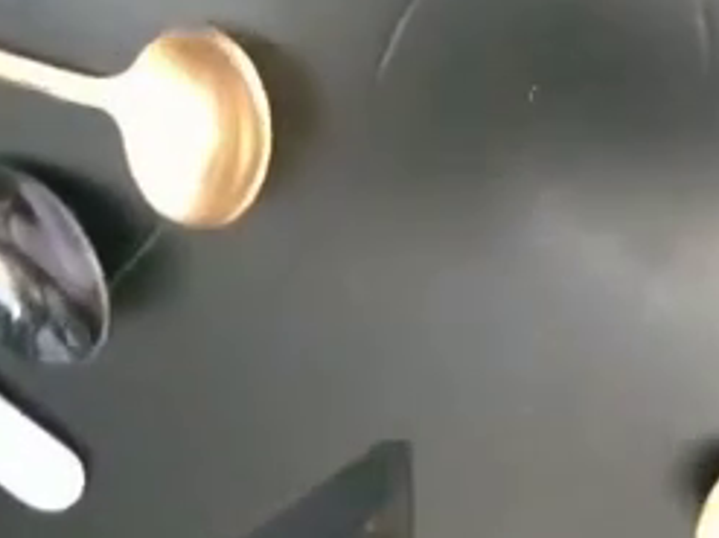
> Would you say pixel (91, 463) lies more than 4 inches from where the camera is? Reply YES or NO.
YES
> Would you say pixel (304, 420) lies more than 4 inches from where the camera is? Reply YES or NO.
YES
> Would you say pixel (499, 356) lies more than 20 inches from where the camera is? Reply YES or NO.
NO
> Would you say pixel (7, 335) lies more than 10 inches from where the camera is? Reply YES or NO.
NO
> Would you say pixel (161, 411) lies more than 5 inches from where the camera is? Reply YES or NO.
YES
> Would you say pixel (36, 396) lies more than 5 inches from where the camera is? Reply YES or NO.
YES
